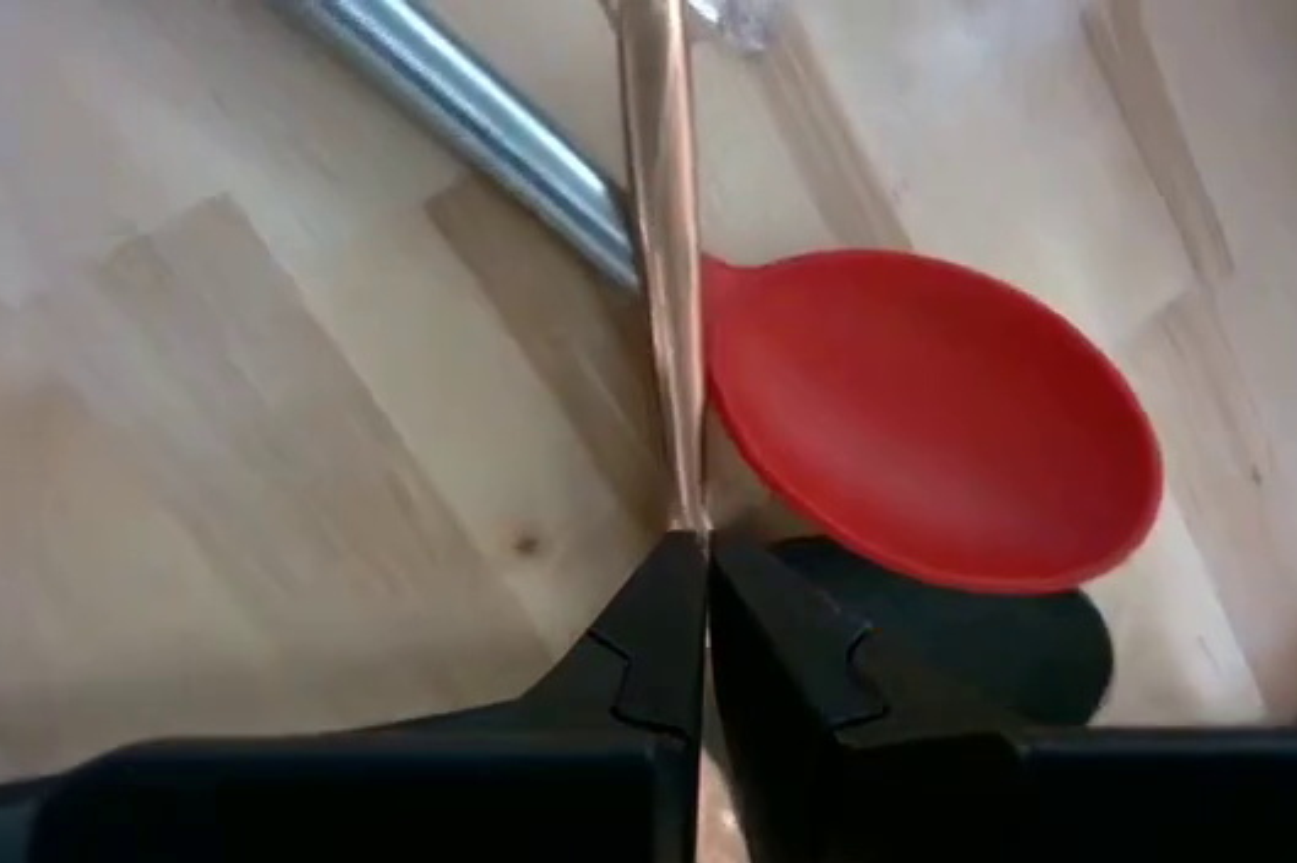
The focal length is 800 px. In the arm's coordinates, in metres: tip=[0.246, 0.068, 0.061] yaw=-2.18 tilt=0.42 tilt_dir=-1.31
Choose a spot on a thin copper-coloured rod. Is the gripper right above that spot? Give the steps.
Thin copper-coloured rod: pixel (680, 491)
Going straight down, the gripper lands at: (598, 502)
Gap right in the image ≈ 0.018 m
Gap up in the image ≈ 0.003 m
Image right, in the arm's axes = (cos(yaw), sin(yaw)) = (cos(-2.18), sin(-2.18)) = (-0.572, -0.820)
Image up, in the arm's axes = (-sin(yaw), cos(yaw)) = (0.820, -0.572)
Move = gap right * image right + gap up * image up = 0.018 * (-0.572, -0.820) + 0.003 * (0.820, -0.572) = (-0.008, -0.016) m
Target = tip + move = (0.246, 0.068) + (-0.008, -0.016) = (0.238, 0.052) m
Distance to move = sqrt((-0.008)^2 + (-0.016)^2) = 0.018 m
Lined up (within 0.02 m)? 0.018 < 0.02, so yes
